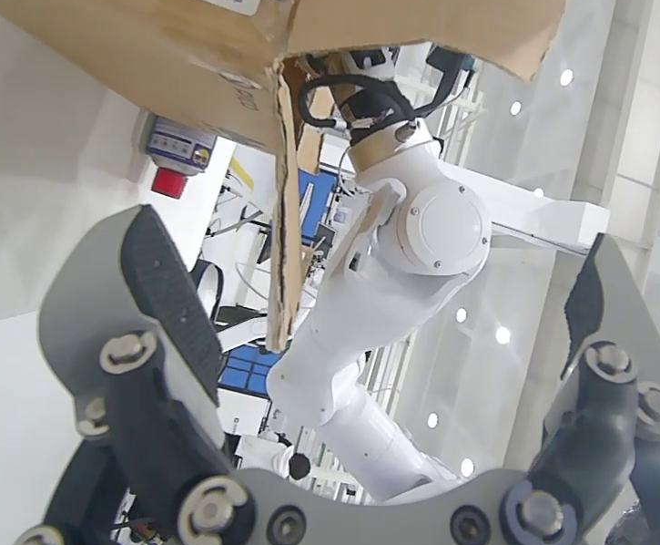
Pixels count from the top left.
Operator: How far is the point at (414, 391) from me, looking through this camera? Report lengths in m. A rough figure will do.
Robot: It's 6.95 m away.
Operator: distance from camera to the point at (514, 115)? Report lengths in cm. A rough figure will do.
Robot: 600 cm or so.
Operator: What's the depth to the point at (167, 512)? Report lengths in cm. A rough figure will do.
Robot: It's about 7 cm away.
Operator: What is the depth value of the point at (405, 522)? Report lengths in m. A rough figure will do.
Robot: About 0.06 m.
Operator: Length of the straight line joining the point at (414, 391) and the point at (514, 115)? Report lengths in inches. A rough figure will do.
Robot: About 178 in.
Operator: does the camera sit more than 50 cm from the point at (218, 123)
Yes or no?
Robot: no
